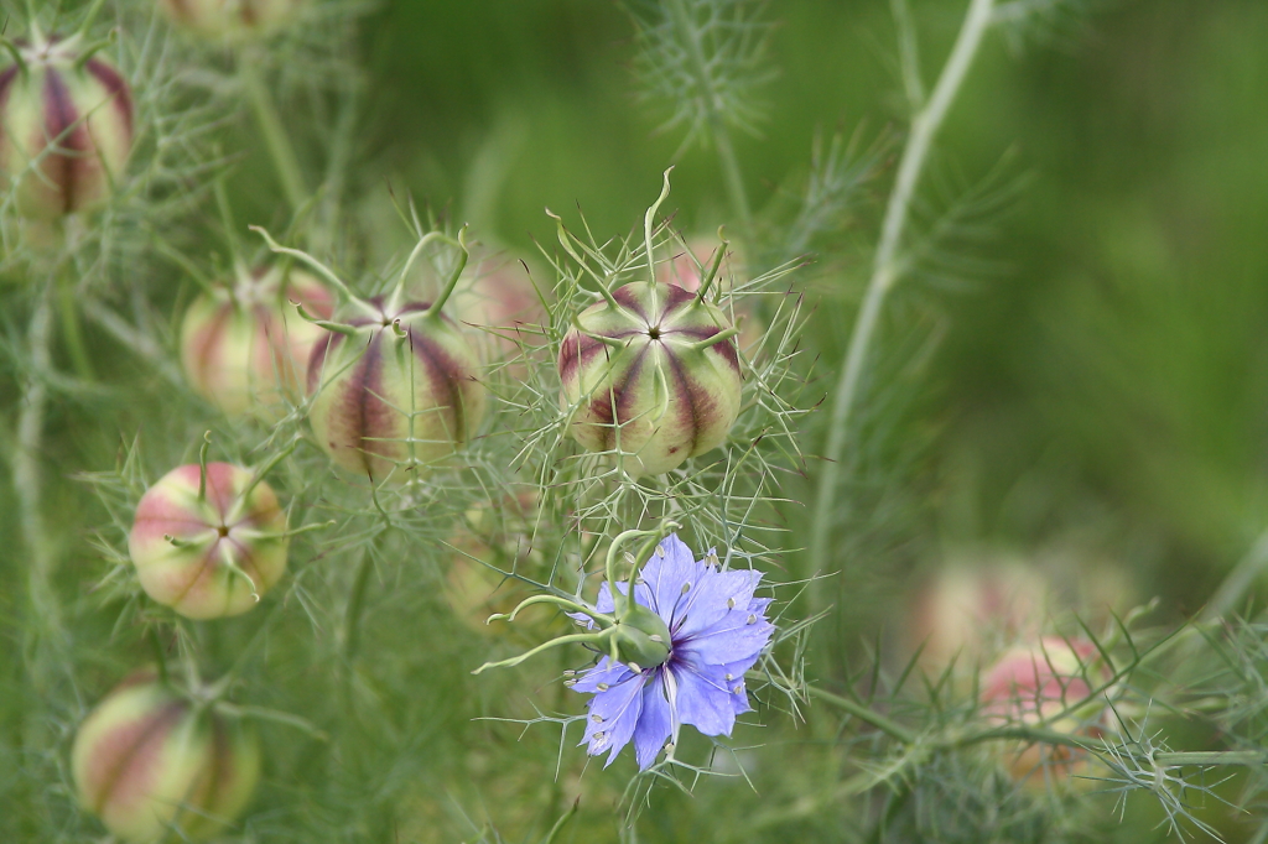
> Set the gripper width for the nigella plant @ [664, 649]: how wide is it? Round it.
Approx. 3 cm.
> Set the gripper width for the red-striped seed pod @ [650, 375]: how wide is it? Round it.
Approx. 3 cm.
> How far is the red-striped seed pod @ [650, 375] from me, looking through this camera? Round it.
Approx. 23 cm.
